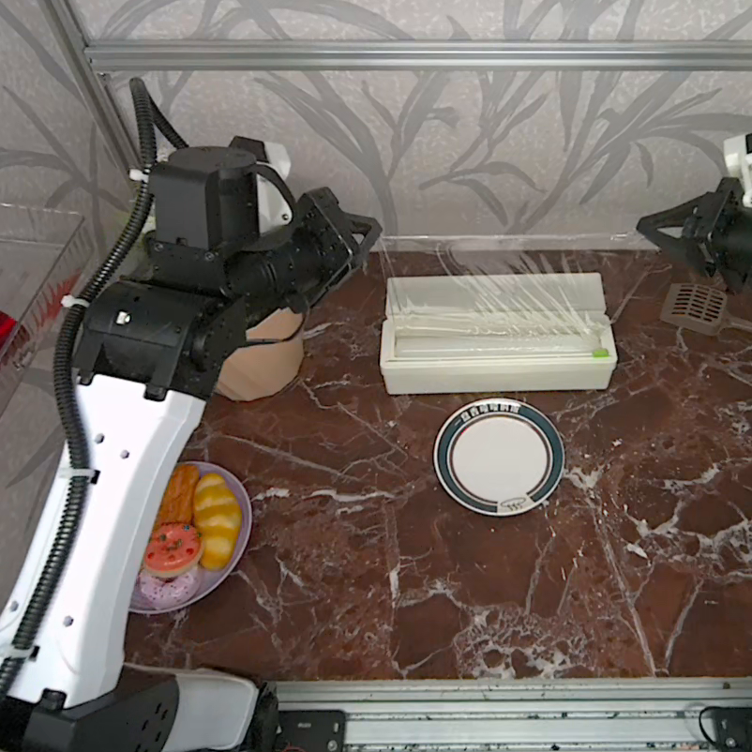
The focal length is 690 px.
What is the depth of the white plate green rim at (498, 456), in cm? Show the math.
True span ≈ 17.9 cm
Opposite edges: (454, 500), (543, 412)
Span in pixels = √((543 - 454)² + (500 - 412)²) = 125 px
Distance = focal length · true span / span in pixels = 690 · 17.9 / 125 = 98.8 cm
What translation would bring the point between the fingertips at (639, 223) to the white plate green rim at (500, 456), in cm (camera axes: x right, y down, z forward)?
-12.8, 28.9, 29.4
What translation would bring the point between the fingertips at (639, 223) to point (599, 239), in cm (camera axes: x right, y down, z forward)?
-4.2, 1.7, -1.2
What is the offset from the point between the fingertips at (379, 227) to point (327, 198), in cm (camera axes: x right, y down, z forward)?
-2.9, -1.2, -9.1
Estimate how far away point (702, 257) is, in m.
0.60
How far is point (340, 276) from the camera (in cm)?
56.2
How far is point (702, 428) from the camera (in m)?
1.02
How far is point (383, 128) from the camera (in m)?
1.08
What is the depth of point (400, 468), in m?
0.97
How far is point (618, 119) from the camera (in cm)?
107.6
